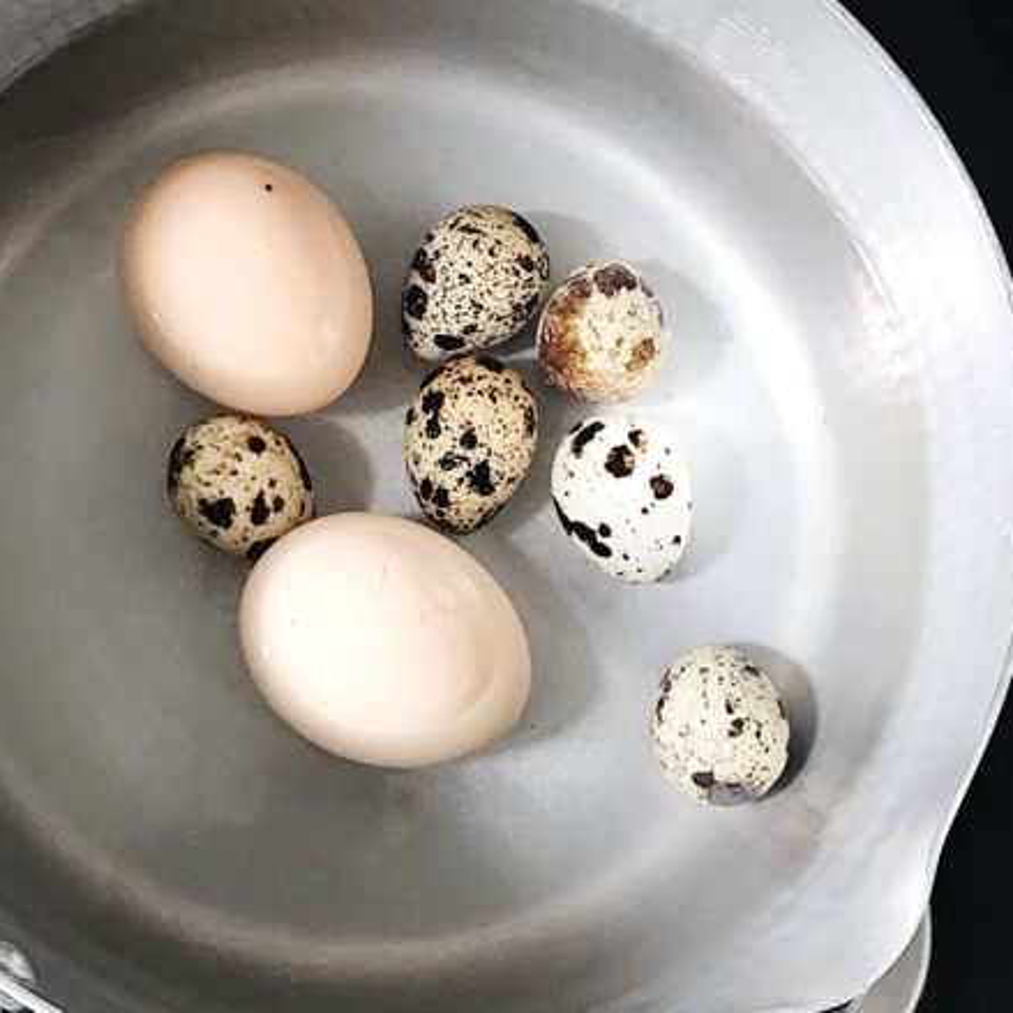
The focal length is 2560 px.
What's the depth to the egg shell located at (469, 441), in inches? ~18.4in
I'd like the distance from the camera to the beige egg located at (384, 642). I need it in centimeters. ~44.9cm
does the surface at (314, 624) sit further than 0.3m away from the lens yes
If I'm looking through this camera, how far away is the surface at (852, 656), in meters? ~0.487m
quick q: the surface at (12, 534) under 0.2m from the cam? no
